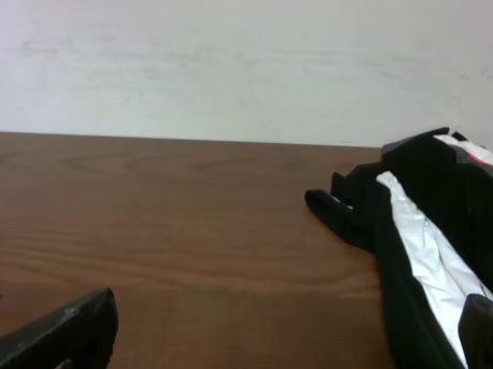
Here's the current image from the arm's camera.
Measured sideways from the fingers, the position of the clothes at (486, 237) is 20 cm to the right.
Along where the gripper points, the separation between its tips and the clothes at (486, 237) is 24 cm.
